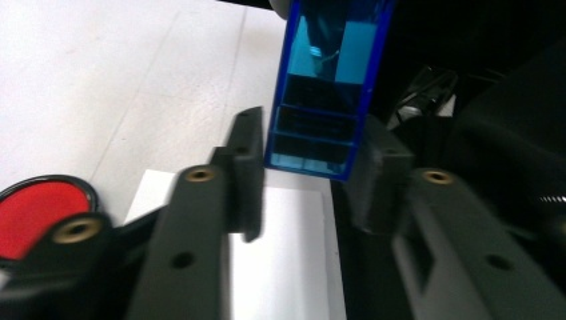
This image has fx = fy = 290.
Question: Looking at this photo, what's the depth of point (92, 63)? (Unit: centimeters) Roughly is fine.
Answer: I'd say 31 cm.

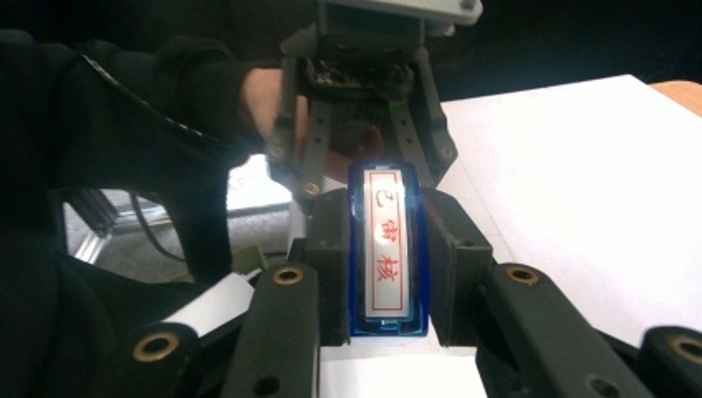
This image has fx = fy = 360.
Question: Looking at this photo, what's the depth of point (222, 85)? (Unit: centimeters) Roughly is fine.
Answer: I'd say 25 cm.

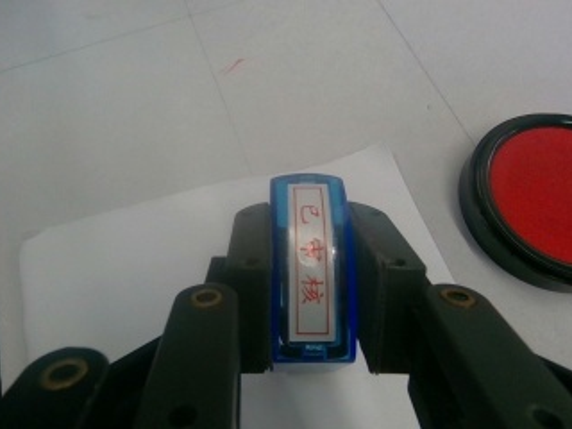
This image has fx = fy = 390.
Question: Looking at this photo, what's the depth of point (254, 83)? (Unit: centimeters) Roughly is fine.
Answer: I'd say 18 cm.

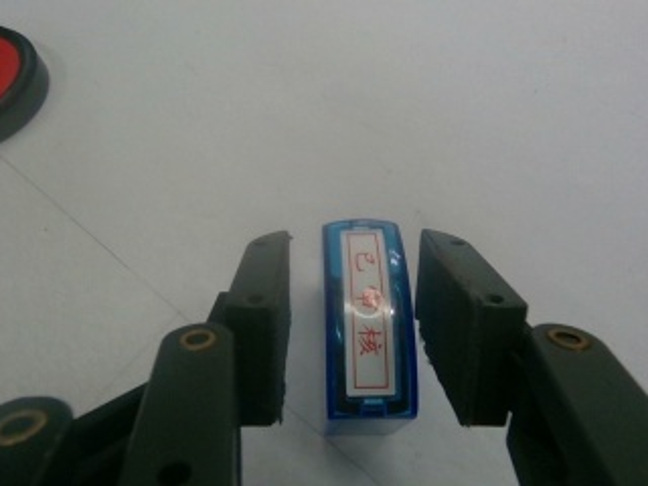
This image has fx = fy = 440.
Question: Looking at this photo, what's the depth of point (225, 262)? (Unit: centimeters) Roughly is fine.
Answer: I'd say 16 cm.

